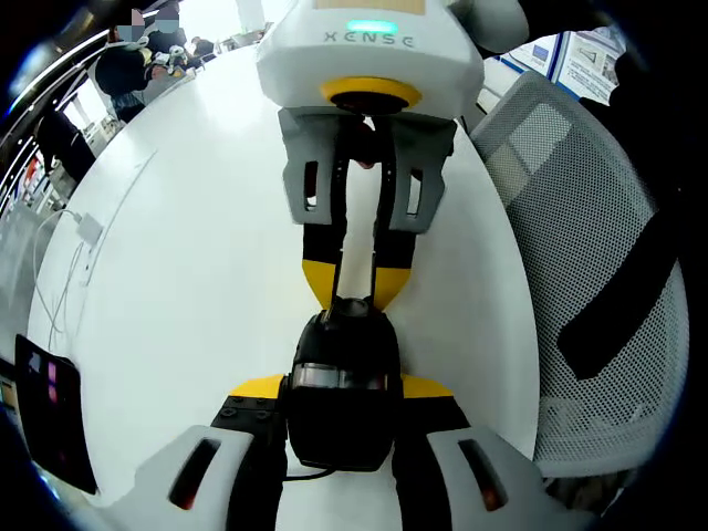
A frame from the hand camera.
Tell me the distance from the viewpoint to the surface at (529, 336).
16.2 centimeters
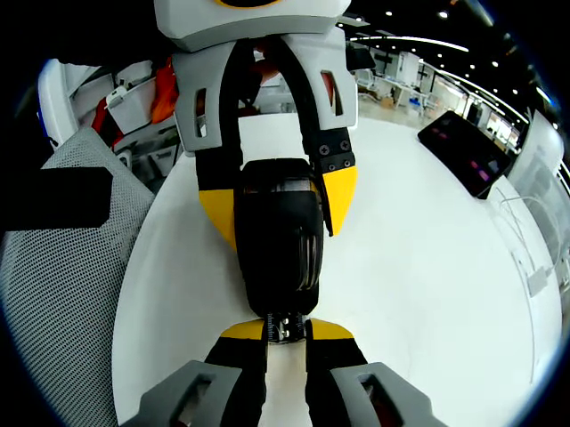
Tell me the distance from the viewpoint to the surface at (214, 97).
8.0 centimeters
